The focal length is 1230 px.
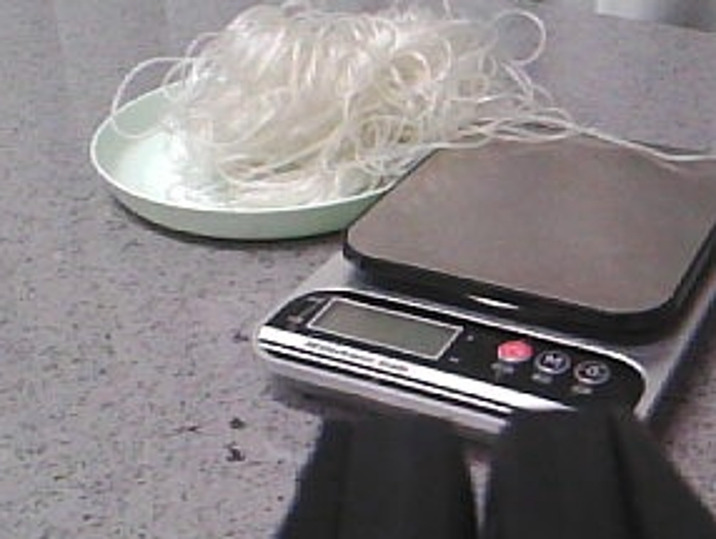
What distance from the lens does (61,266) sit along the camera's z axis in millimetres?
557

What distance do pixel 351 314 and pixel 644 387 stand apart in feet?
0.369

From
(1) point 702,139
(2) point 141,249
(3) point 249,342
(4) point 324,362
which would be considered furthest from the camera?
(1) point 702,139

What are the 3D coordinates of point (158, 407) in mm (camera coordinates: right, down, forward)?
(-72, 50, 464)

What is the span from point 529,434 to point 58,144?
0.593 meters

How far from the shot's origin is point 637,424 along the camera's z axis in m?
0.108

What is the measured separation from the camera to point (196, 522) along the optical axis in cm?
41.0

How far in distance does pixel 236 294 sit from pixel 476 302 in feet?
0.389

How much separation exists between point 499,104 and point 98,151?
0.197 m

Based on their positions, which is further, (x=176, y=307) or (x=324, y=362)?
(x=176, y=307)

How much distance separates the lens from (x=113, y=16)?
0.848 m

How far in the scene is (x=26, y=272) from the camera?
1.826 feet

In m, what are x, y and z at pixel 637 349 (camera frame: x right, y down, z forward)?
(0.099, 0.028, 0.435)

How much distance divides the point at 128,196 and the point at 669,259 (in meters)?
0.253

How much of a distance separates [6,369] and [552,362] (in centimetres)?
21.2

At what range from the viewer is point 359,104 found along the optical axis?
56.3 centimetres

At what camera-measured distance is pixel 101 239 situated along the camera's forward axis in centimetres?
57.7

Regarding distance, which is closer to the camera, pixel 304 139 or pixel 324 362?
pixel 324 362

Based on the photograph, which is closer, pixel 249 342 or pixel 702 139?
pixel 249 342

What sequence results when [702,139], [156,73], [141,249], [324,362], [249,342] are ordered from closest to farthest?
[324,362] → [249,342] → [141,249] → [702,139] → [156,73]

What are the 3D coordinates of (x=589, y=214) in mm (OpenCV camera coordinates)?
(95, -22, 499)

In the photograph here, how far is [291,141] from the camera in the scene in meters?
0.571

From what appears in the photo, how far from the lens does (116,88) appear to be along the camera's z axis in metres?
0.733
